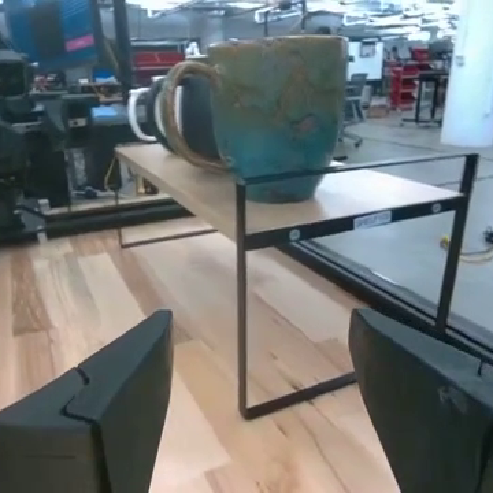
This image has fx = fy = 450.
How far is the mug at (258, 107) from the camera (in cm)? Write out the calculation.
Physical size ≈ 12.3 cm
Opposite edges: (164, 116), (343, 100)
Apparent size = √((343 − 164)² + (116 − 100)²) = 180 px
Distance = focal length × physical size / apparent size = 450 × 12.3 / 180 = 30.8 cm
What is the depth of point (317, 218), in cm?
30.9
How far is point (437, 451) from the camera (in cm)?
7.0
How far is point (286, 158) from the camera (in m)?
0.314
